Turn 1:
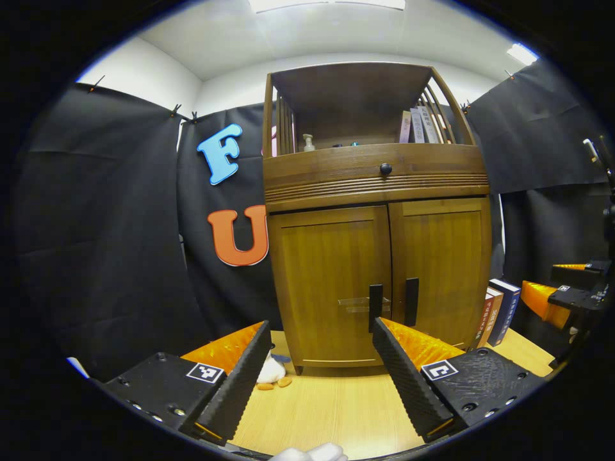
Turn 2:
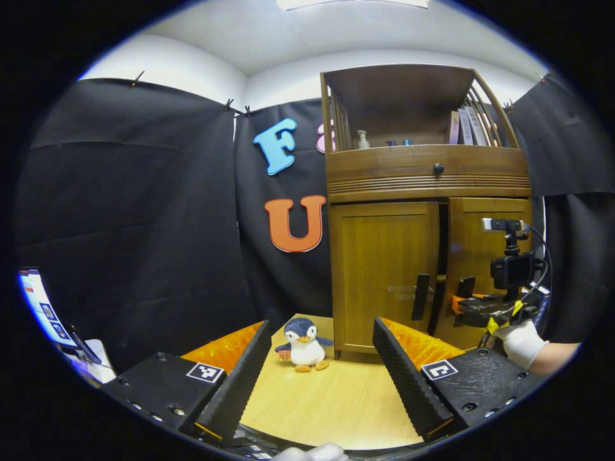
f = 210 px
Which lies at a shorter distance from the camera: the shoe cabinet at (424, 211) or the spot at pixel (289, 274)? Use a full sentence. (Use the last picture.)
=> When the shoe cabinet at (424, 211) and the spot at pixel (289, 274) are compared by distance to the camera, the closer is the shoe cabinet at (424, 211).
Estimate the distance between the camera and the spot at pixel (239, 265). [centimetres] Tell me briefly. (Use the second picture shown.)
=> The spot at pixel (239, 265) is at a depth of 96.5cm.
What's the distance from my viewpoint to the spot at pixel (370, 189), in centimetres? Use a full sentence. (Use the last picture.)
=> The spot at pixel (370, 189) lies at roughly 46.2cm from the camera.
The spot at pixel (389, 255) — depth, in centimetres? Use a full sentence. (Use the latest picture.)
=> Seen from the camera, the spot at pixel (389, 255) lies at a depth of 46.1cm.
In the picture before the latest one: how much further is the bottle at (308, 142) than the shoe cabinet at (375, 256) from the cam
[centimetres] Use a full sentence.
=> The bottle at (308, 142) is farther from the camera than the shoe cabinet at (375, 256) by 31.0cm.
